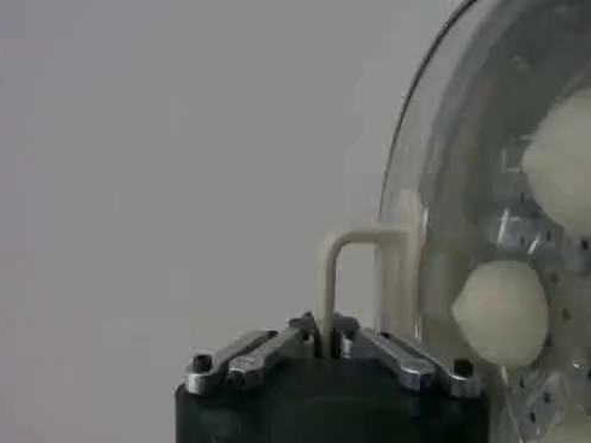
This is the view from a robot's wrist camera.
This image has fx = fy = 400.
Q: From this vantage point, how far off is the point at [341, 275]? Report lengths in millimeters.
A: I'd estimate 520mm.
Q: From this vantage point, how far off is the point at [389, 42]? Report lengths in millimeters.
A: I'd estimate 489mm.
Q: From this vantage point, how far off is the point at [148, 282]? Report lengths in millimeters.
A: I'd estimate 511mm.
Q: From this vantage point, how far off is the point at [204, 34]? Report lengths in millimeters.
A: I'd estimate 486mm.
